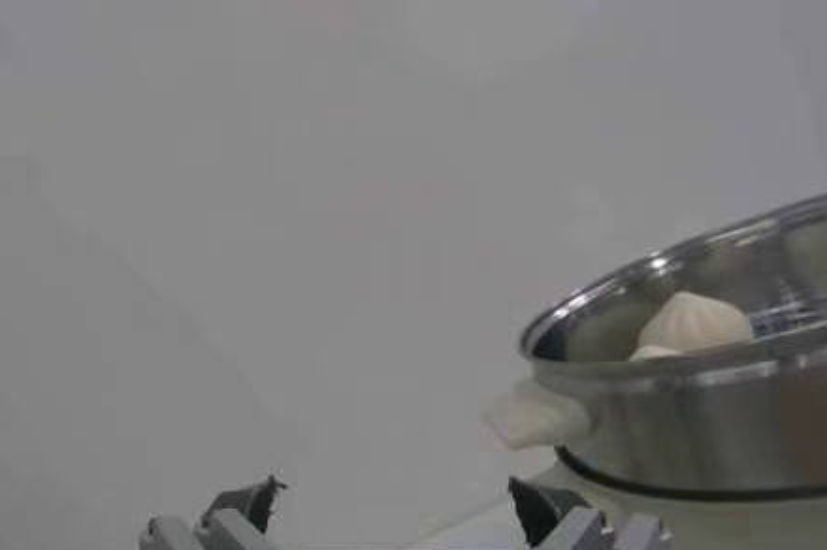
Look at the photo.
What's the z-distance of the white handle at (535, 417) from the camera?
approx. 35.0cm
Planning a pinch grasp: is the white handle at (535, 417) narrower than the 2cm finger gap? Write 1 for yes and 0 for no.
0
